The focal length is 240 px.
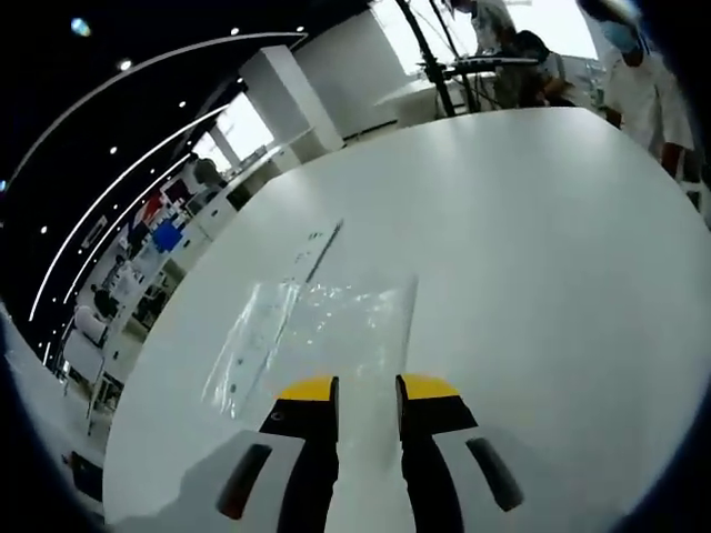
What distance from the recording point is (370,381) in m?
0.161

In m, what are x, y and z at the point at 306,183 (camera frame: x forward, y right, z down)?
(0.602, -0.153, -0.228)

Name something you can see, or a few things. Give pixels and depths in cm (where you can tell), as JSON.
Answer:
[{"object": "stand", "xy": [439, 61]}, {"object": "clear resealable bag", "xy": [317, 328]}, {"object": "white round table", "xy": [534, 254], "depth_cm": 16.4}, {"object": "thin dark strip", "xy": [326, 249], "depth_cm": 31.7}]

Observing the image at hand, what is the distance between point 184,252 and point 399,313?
6.690ft

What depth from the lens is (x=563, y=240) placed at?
15.5cm

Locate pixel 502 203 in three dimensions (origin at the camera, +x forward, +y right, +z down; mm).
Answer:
(223, 156, -71)

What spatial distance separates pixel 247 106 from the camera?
3.647 metres

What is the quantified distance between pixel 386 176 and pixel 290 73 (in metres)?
4.330

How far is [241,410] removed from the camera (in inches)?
7.27

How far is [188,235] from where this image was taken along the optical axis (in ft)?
5.202

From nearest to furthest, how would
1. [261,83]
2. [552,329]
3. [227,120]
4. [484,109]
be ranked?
[552,329]
[484,109]
[261,83]
[227,120]

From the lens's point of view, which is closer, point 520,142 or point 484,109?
point 520,142

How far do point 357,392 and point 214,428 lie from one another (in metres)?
0.183

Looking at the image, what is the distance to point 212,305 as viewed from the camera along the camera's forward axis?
37.2 cm

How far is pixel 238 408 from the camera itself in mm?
189

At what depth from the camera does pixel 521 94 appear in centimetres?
96.8

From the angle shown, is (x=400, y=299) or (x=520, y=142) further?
(x=520, y=142)

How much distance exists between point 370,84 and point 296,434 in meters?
4.797
